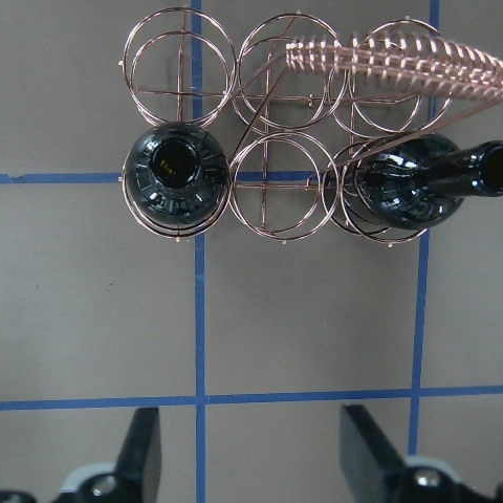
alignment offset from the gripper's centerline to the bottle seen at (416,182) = 12 cm right, then 9 cm up
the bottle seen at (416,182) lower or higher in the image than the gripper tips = higher
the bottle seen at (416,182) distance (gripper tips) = 22 cm
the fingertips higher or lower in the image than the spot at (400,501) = higher
